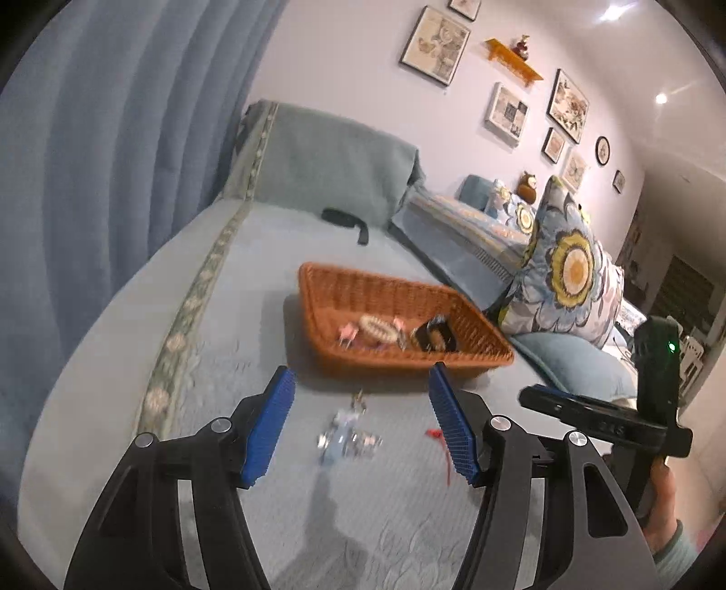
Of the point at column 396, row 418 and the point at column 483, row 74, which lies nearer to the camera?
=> point at column 396, row 418
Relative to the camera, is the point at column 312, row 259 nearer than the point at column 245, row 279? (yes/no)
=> No.
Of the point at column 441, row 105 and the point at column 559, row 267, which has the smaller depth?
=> point at column 559, row 267
